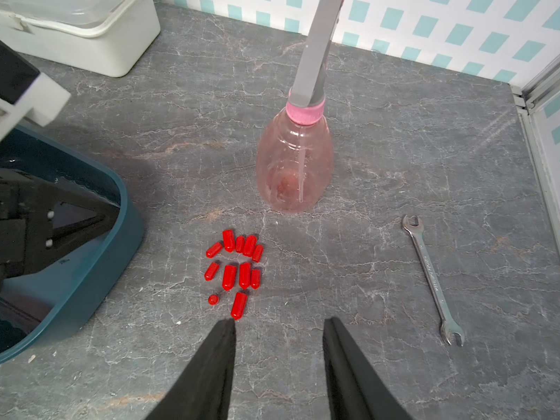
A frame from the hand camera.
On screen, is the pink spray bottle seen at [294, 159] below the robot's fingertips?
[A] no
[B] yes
[A]
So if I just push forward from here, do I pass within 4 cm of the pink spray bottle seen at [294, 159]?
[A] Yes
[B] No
[A]
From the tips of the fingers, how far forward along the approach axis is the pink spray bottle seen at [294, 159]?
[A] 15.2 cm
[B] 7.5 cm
[A]
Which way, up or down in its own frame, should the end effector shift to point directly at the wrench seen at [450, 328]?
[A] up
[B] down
[B]
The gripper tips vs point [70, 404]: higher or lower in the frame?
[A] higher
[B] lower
[A]
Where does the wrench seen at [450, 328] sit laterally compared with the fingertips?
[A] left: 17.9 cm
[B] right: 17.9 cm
[B]
